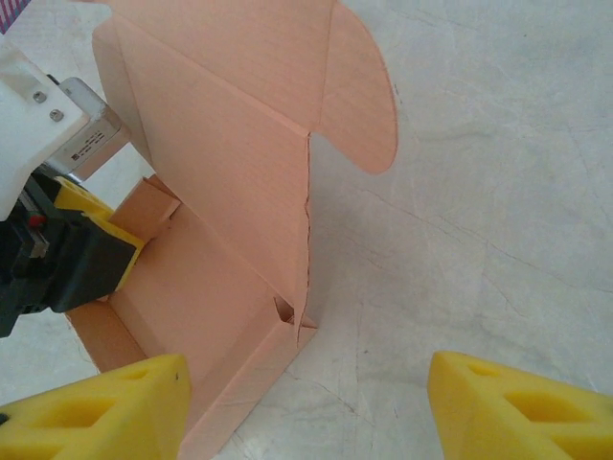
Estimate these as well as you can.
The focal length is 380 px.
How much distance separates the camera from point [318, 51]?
10.1 cm
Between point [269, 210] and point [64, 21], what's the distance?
46.5 cm
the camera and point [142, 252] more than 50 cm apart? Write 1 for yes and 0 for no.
0
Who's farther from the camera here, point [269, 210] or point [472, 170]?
point [472, 170]
